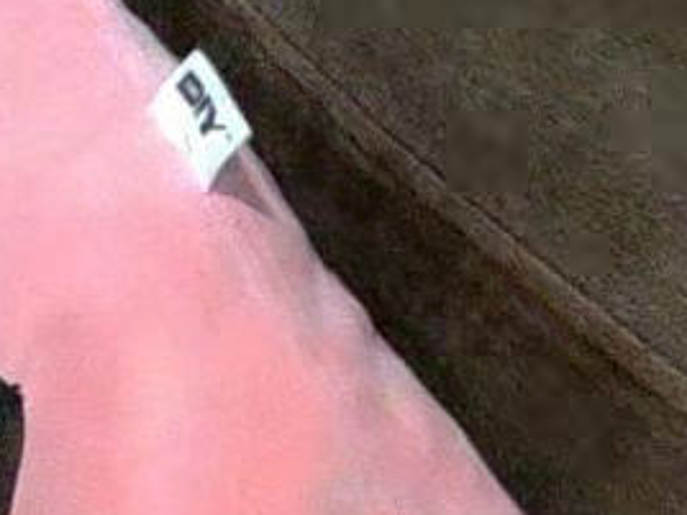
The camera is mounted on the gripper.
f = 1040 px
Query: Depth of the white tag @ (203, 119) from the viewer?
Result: Approximately 20.8cm
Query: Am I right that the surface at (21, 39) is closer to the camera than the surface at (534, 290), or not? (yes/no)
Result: No
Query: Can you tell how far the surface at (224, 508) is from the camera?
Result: Approximately 16.5cm
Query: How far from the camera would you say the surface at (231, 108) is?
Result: Approximately 20.6cm
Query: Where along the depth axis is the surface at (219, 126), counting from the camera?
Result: Approximately 20.6cm
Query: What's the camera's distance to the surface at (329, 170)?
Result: Approximately 20.9cm
